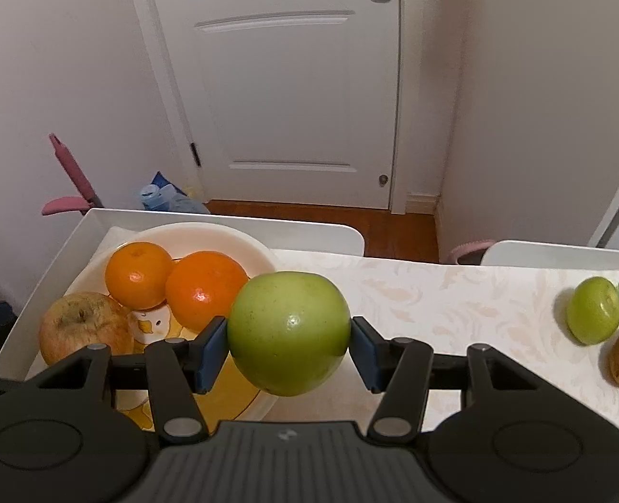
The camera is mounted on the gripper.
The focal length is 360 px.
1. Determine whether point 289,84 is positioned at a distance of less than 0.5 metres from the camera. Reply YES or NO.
NO
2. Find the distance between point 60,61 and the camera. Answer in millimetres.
636 millimetres
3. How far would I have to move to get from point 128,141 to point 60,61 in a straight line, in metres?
0.388 metres
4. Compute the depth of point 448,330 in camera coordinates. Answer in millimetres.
252 millimetres
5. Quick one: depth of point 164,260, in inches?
10.2 inches
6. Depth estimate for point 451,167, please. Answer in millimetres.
1102 millimetres
